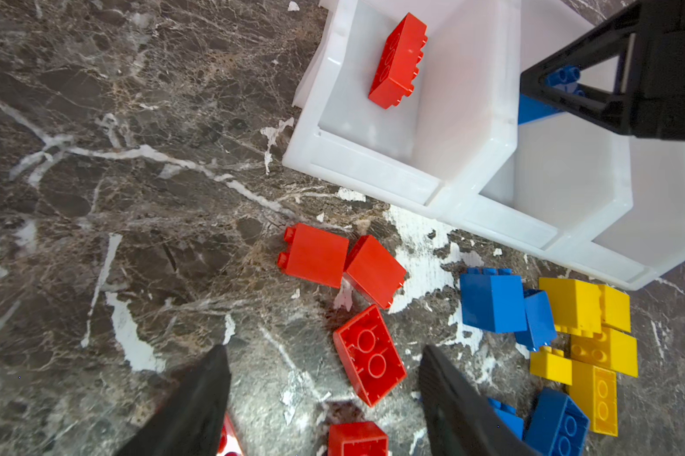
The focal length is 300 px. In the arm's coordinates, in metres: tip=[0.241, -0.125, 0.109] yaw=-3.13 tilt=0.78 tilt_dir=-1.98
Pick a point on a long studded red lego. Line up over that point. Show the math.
Long studded red lego: at (375, 273)
Spot straight below the gripper: (260, 316)
Offset right in the image ~ 0.075 m
Offset up in the image ~ 0.024 m
Image right, in the arm's axes = (cos(yaw), sin(yaw)) = (cos(-3.13), sin(-3.13)) = (-1.000, -0.012)
Image up, in the arm's axes = (-sin(yaw), cos(yaw)) = (0.012, -1.000)
Move = offset right * image right + offset up * image up = 0.075 * (-1.000, -0.012) + 0.024 * (0.012, -1.000) = (-0.075, -0.025) m
New position = tip + move = (0.241, -0.125) + (-0.075, -0.025) = (0.166, -0.150) m
Distance to move = sqrt((-0.075)**2 + (-0.025)**2) = 0.079 m
Lined up to begin with (within 0.02 m)? 0.079 >= 0.02, so no
